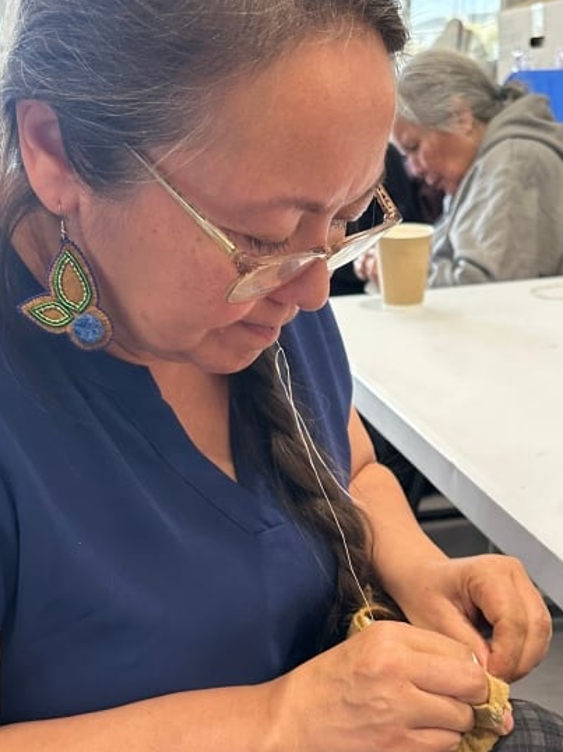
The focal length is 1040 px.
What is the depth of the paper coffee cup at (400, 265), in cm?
155.9
